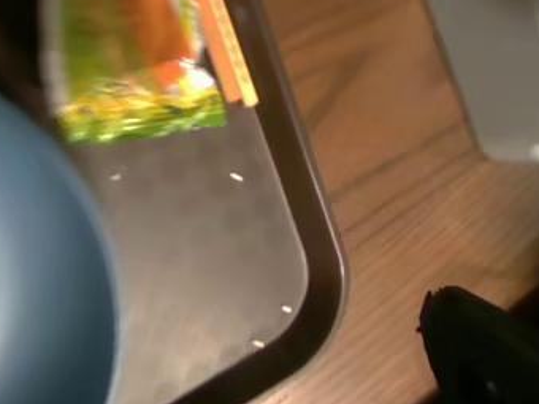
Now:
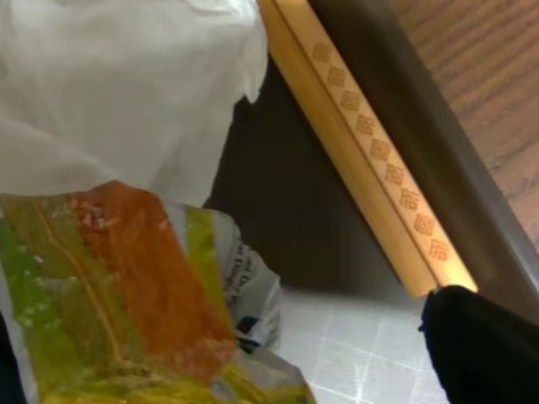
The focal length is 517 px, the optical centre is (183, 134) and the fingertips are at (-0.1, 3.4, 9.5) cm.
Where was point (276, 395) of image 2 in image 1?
[204, 94]
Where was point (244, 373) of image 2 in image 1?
[191, 81]
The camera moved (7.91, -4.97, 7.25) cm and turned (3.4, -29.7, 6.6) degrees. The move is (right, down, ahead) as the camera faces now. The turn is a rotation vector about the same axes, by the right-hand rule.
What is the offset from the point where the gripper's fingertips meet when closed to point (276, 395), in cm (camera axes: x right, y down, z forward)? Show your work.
Match in image 1: (204, 94)
Lens distortion: small
With the camera's turn undone = (204, 94) rotated by (-3.4, 29.7, -6.6) degrees = (501, 101)
Disparity in y = 101 - 395 = -294 px
Pixels from centre = 101 - 134 = -33 px
Depth = (focal length × move down - pixels from centre × move ahead) / disparity = (517 × (-4.97) - (-33) × 7.25) / (-294) = (-2569.49 - (-239.25)) / (-294) = -2330.24 / (-294) = 7.9 cm
Right of the camera = (x - centre x) × depth / focal length = (276 - 183) × 7.9 / 517 = 1.4 cm
Down from the camera = (y - centre y) × depth / focal length = (395 - 134) × 7.9 / 517 = 4.0 cm
From the fingertips = (right, down, depth) - fingertips = (1.4, 4.0, 7.9) - (-0.1, 3.4, 9.5) = (1.5, 0.6, -1.6) cm
Between the fingers? yes
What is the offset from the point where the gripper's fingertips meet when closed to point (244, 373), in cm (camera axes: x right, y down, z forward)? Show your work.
Match in image 1: (191, 81)
Lens distortion: small
With the camera's turn undone = (191, 81) rotated by (-3.4, 29.7, -6.6) degrees = (481, 89)
Disparity in y = 89 - 373 = -284 px
Pixels from centre = 89 - 134 = -45 px
Depth = (focal length × move down - pixels from centre × move ahead) / disparity = (517 × (-4.97) - (-45) × 7.25) / (-284) = (-2569.49 - (-326.25)) / (-284) = -2243.24 / (-284) = 7.9 cm
Right of the camera = (x - centre x) × depth / focal length = (244 - 183) × 7.9 / 517 = 0.9 cm
Down from the camera = (y - centre y) × depth / focal length = (373 - 134) × 7.9 / 517 = 3.7 cm
From the fingertips = (right, down, depth) - fingertips = (0.9, 3.7, 7.9) - (-0.1, 3.4, 9.5) = (1.0, 0.3, -1.6) cm
Between the fingers? yes
